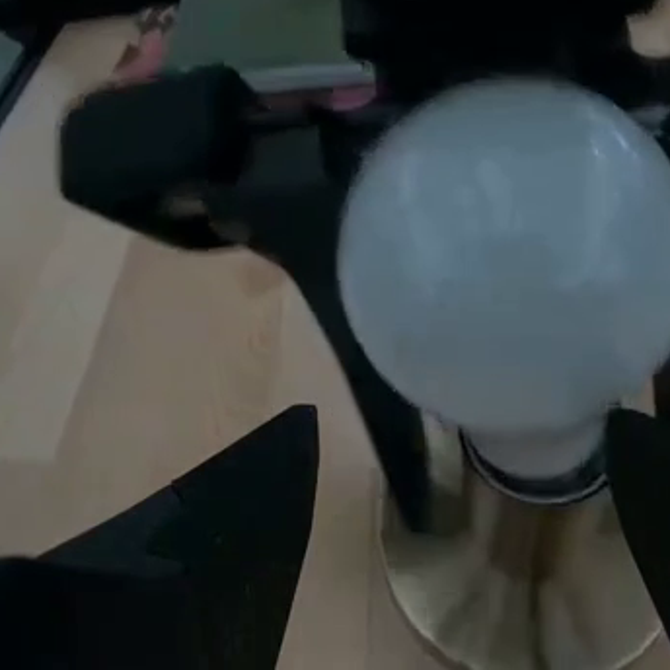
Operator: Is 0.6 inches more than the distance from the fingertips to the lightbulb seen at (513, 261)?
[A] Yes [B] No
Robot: B
